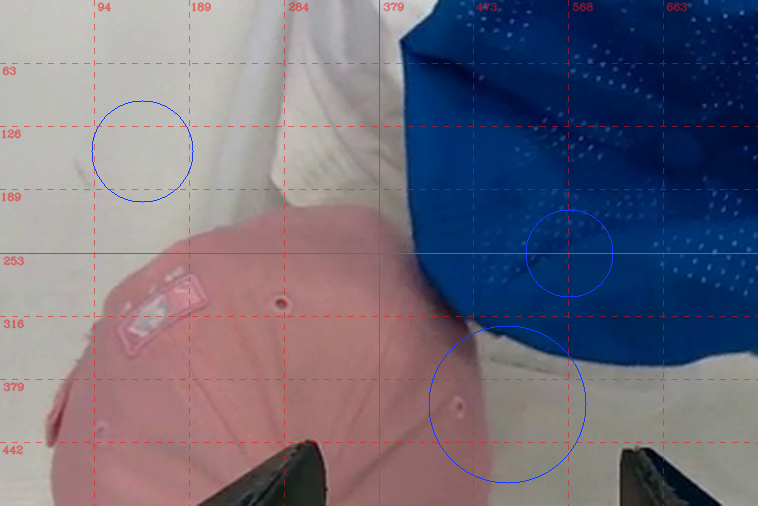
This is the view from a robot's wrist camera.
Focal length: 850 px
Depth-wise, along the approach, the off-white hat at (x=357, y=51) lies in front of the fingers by 12.1 in.
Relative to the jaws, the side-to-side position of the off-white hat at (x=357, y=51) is 2.9 in to the left.
